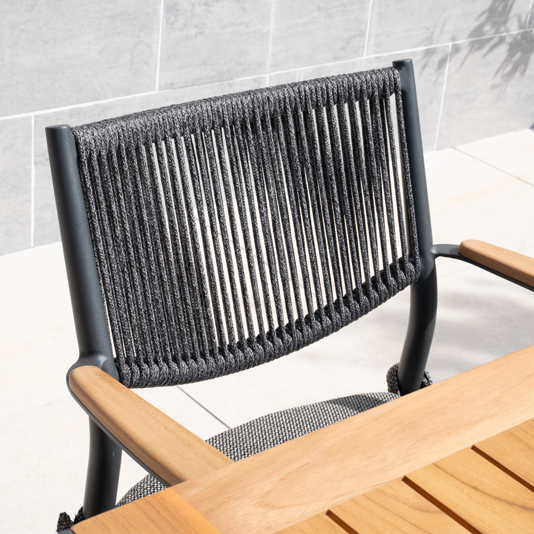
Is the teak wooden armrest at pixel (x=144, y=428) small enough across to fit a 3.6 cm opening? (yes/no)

no

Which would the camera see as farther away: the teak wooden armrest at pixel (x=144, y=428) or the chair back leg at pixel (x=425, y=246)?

the chair back leg

